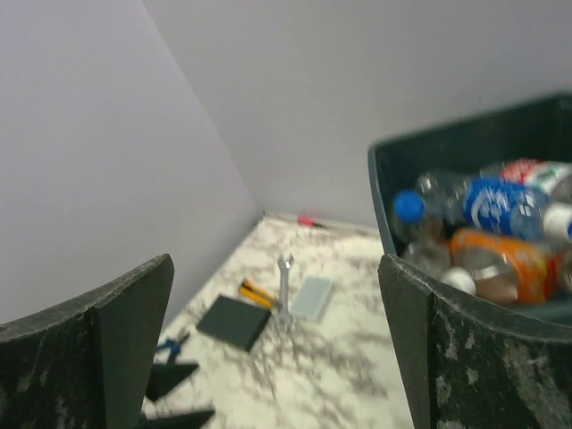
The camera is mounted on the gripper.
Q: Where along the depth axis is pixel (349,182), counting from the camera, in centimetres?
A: It's 82.0 cm away.
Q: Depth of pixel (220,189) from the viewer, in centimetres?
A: The camera is 100.2 cm from pixel (220,189).
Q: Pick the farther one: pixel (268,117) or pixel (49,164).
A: Pixel (268,117), by depth.
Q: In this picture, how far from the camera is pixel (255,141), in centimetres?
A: Roughly 90.8 cm from the viewpoint.
